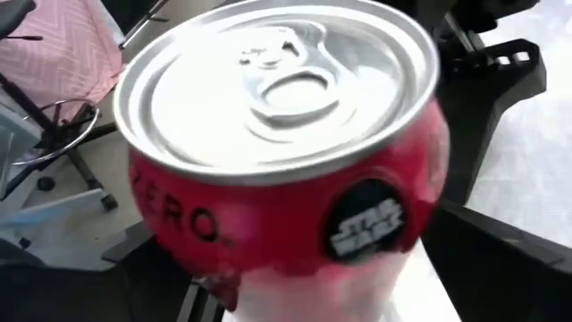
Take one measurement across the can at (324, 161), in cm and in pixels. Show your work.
Physical span ~ 7.7 cm
Edge pixels: (130, 161), (447, 161)
Span in the image = 447 - 130 = 317 px
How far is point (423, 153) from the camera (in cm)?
6.4
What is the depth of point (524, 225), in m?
0.153
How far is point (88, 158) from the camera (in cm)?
148.3
